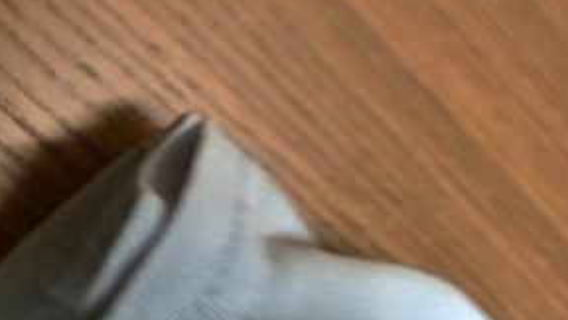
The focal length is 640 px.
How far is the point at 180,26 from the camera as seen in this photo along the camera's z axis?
0.124 m

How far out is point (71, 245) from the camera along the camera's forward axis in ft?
0.360

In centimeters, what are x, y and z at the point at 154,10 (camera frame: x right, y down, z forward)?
(-2.5, -2.9, 12.1)

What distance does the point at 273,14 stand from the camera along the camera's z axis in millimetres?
135

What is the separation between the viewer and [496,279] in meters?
0.174

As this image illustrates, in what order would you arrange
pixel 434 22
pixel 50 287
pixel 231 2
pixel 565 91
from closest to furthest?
pixel 50 287 → pixel 231 2 → pixel 434 22 → pixel 565 91

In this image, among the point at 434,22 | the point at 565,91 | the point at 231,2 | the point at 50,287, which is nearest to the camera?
the point at 50,287

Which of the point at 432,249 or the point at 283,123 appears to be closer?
the point at 283,123

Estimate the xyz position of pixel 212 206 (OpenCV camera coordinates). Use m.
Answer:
(-0.014, 0.009, 0.121)

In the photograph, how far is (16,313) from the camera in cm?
10.5

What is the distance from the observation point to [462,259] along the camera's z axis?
168 mm

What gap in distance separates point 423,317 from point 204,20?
0.267 ft

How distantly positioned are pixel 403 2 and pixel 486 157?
4.5 centimetres

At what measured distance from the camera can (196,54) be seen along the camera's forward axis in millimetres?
126

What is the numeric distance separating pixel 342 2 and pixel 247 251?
59 millimetres

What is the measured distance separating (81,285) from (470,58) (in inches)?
4.31

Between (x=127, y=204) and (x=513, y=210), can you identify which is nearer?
(x=127, y=204)

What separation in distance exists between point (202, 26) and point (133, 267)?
0.161 feet

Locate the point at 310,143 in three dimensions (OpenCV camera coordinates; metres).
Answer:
(0.005, -0.004, 0.142)

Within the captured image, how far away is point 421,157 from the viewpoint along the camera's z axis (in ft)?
0.521

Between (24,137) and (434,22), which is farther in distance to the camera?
(434,22)

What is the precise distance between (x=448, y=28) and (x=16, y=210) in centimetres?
11.0

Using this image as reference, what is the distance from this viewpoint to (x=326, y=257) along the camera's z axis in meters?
0.138
